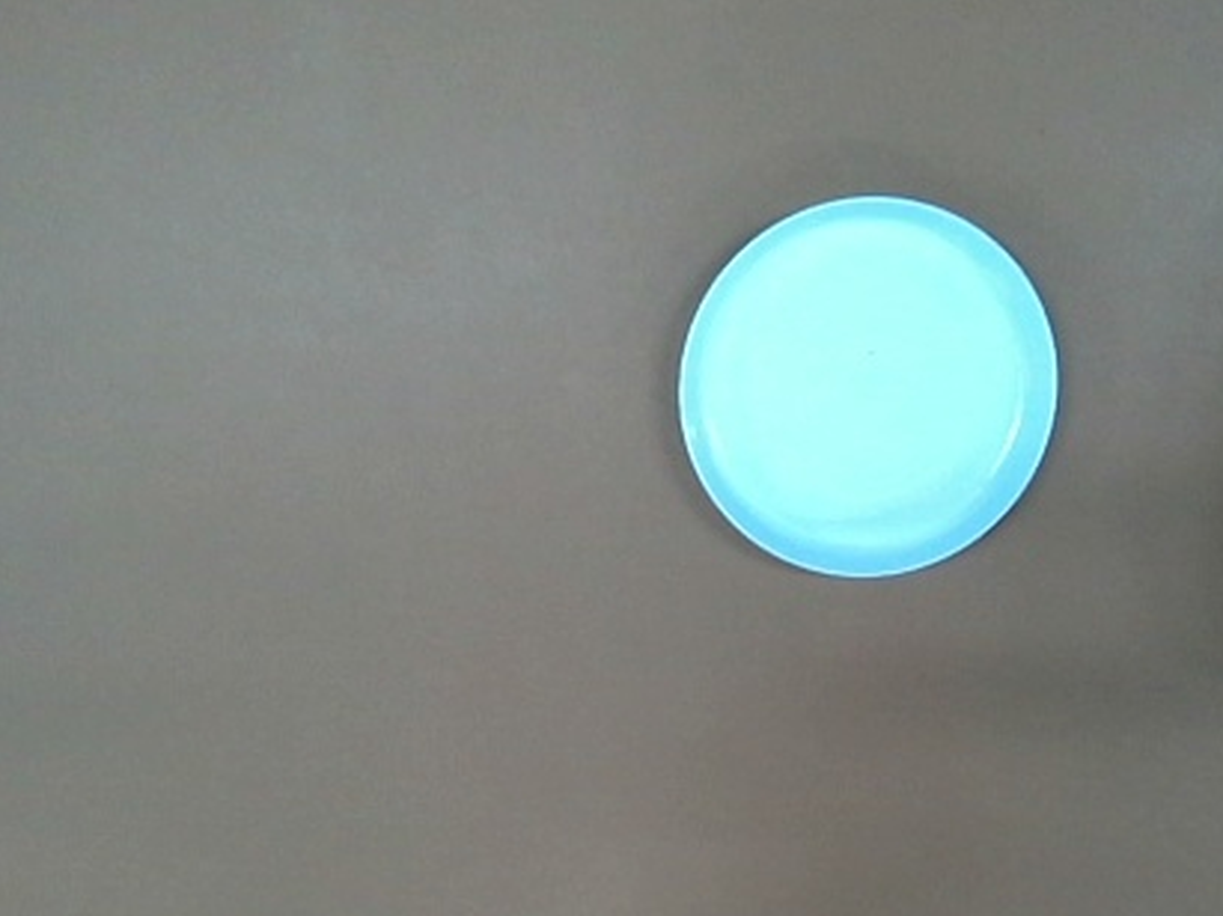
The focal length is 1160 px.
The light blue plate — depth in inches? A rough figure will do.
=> Approximately 23 inches.
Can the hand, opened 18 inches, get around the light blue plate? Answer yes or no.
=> yes
